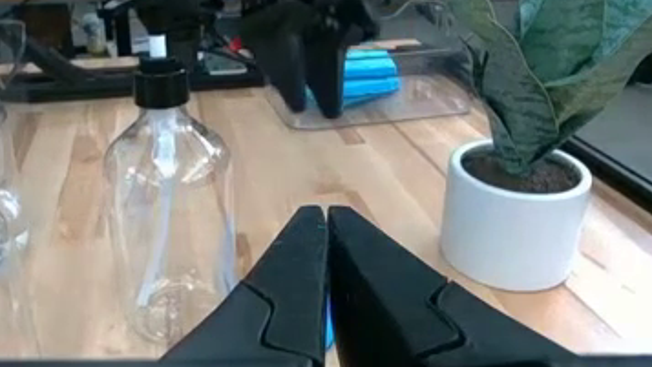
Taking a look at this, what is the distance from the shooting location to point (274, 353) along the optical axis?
6.0cm

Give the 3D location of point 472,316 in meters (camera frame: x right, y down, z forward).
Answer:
(0.016, 0.015, 0.069)

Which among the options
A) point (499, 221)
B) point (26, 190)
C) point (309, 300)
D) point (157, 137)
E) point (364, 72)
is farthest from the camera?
point (364, 72)

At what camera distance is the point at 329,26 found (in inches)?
17.54

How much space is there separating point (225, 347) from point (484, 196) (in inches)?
14.07

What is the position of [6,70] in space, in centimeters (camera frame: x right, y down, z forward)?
(-37.2, -13.1, 65.6)

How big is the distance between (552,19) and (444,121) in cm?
30.4

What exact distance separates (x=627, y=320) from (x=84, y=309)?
1.140ft

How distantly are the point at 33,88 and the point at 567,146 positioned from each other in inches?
24.07

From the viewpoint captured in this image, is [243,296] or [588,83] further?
[588,83]

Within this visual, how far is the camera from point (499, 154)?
421 mm

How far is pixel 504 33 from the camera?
351mm

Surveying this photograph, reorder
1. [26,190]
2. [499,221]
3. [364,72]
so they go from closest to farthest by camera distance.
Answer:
[499,221] → [26,190] → [364,72]

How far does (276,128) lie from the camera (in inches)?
25.72

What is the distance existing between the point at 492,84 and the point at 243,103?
15.51 inches

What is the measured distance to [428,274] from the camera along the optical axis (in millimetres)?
79

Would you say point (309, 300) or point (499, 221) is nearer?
point (309, 300)

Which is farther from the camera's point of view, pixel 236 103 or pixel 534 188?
pixel 236 103

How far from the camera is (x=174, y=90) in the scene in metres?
0.306

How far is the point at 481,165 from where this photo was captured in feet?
1.420

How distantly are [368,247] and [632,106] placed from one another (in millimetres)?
3413

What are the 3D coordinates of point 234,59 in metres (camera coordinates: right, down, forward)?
(-0.123, -0.167, 0.781)

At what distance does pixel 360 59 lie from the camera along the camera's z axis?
0.682m
